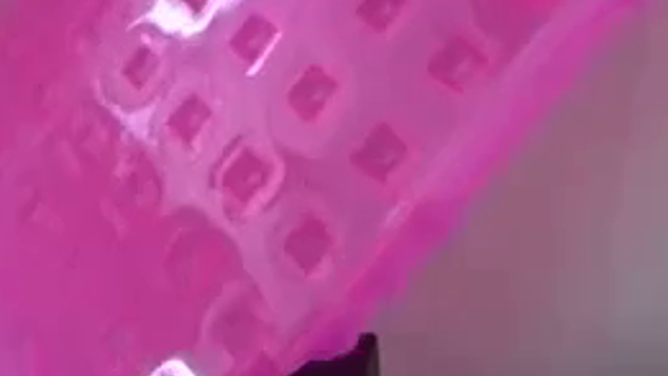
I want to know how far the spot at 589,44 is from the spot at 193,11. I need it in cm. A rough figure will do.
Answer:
7
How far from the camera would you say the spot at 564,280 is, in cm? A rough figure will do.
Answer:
12
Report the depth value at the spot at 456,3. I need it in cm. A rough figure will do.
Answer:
13
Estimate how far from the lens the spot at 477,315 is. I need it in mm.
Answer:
122
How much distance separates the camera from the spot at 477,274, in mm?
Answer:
123
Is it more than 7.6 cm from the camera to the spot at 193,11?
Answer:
Yes
